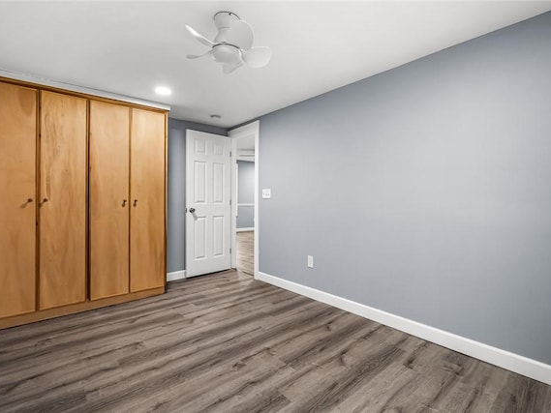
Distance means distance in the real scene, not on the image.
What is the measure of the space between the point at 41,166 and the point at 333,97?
10.1 feet

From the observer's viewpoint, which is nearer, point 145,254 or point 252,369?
point 252,369

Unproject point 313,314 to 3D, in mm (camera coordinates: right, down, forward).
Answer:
(398, 1125, 2732)

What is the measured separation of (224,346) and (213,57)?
2.22 meters

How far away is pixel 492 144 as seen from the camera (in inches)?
72.8

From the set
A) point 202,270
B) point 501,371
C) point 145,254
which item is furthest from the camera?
point 202,270

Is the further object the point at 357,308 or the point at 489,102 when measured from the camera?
the point at 357,308

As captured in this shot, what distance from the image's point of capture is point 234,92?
9.89ft

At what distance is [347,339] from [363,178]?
59.7 inches

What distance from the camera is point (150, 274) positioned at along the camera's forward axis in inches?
131

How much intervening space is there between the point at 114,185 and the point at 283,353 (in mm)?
2560

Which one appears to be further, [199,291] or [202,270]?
[202,270]

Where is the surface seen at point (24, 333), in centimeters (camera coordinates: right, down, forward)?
(-223, 113, 245)

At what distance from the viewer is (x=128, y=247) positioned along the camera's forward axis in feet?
10.4

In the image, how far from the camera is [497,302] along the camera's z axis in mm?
1834

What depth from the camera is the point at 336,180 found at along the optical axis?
2931 millimetres

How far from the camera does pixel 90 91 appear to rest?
2929 millimetres

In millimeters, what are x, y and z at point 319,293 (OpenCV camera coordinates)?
(521, 1027, 3100)

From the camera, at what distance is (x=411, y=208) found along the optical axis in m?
2.30

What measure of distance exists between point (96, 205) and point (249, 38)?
245 centimetres

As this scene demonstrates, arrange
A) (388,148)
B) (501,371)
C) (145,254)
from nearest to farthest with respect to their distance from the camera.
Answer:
(501,371)
(388,148)
(145,254)

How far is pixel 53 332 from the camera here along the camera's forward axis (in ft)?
8.07

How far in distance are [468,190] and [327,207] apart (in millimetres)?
1377
